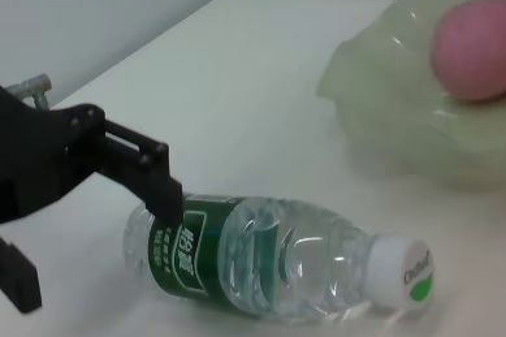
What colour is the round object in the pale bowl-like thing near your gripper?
Pink
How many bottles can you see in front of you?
I can see one bottle.
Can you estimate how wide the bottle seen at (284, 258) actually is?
6.0 centimeters
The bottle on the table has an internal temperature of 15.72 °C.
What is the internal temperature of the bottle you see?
The bottle's internal temperature is 15.72 °C.
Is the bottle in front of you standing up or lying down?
Lying on its side
